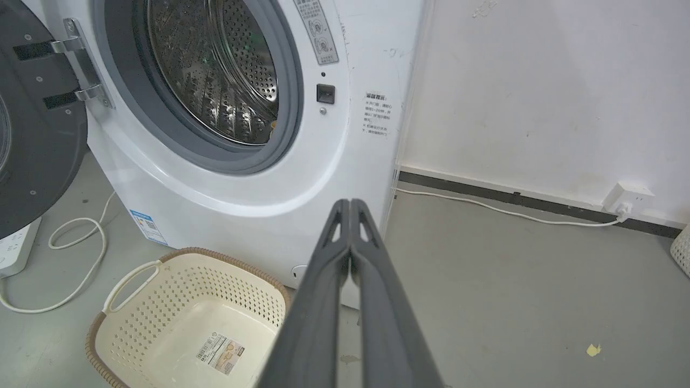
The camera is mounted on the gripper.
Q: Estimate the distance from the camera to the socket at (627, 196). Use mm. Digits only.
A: 751
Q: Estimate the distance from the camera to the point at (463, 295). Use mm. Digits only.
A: 670
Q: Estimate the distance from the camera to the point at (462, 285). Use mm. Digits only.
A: 693
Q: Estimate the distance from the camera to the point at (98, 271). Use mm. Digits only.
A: 681
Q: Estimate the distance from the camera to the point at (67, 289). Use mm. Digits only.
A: 644
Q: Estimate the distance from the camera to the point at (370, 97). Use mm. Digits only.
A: 300
